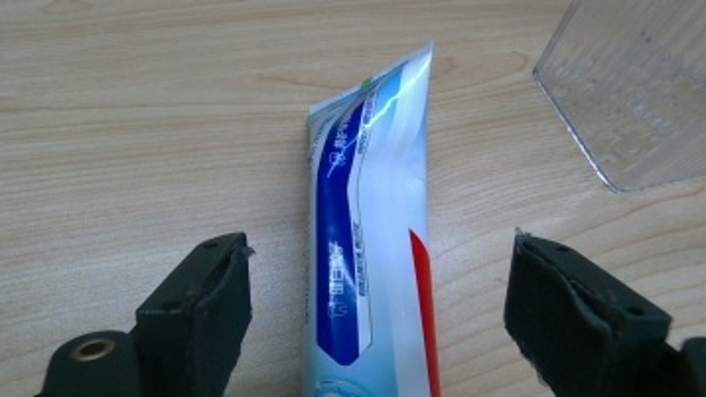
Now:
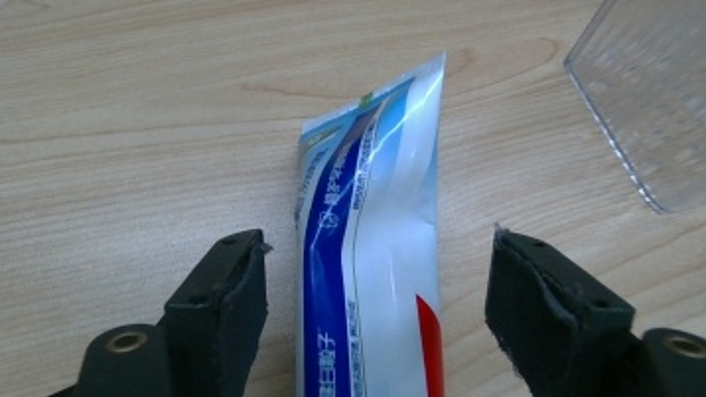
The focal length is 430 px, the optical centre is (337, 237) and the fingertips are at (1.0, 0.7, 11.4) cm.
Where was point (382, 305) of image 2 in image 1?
[382, 232]
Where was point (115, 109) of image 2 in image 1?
[147, 88]
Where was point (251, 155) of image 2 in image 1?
[265, 129]
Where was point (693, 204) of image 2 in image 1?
[643, 185]
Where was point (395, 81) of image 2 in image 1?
[391, 66]
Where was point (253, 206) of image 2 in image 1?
[266, 169]
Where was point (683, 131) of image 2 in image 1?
[632, 130]
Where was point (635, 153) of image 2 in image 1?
[594, 145]
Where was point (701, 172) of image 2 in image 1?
[649, 162]
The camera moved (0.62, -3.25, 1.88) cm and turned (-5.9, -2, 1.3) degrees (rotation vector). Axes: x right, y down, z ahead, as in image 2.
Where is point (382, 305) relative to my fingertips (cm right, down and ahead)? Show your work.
In image 1: (382, 232)
Lens distortion: small
Corrected for the turn = (382, 232) rotated by (5.9, 2, -1.3) degrees = (397, 186)
Shift in y = 186 - 305 = -119 px
Pixels from centre = 186 - 237 = -51 px
Depth = (focal length * move down - pixels from centre * move ahead) / shift = (430 * (-3.25) - (-51) * 1.88) / (-119) = (-1397.5 - (-95.88)) / (-119) = -1301.62 / (-119) = 10.9 cm
Right of the camera = (x - centre x) * depth / focal length = (382 - 337) * 10.9 / 430 = 1.1 cm
Down from the camera = (y - centre y) * depth / focal length = (305 - 237) * 10.9 / 430 = 1.7 cm
Offset = (right, down, depth) - fingertips = (1.1, 1.7, 10.9) - (1.0, 0.7, 11.4) = (0.1, 1.0, -0.5) cm
Would the fingertips close on that exact spot? yes
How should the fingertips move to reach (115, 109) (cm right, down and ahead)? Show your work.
In image 1: (147, 88)
Lens distortion: small
Corrected for the turn = (147, 88) rotated by (5.9, 2, -1.3) degrees = (153, 44)
Shift in y = 44 - 109 = -65 px
Pixels from centre = 44 - 237 = -193 px
Depth = (focal length * move down - pixels from centre * move ahead) / shift = (430 * (-3.25) - (-193) * 1.88) / (-65) = (-1397.5 - (-362.84)) / (-65) = -1034.66 / (-65) = 15.9 cm
Right of the camera = (x - centre x) * depth / focal length = (115 - 337) * 15.9 / 430 = -8.2 cm
Down from the camera = (y - centre y) * depth / focal length = (109 - 237) * 15.9 / 430 = -4.7 cm
Offset = (right, down, depth) - fingertips = (-8.2, -4.7, 15.9) - (1.0, 0.7, 11.4) = (-9.2, -5.4, 4.5) cm
Would the fingertips close on that exact spot? no
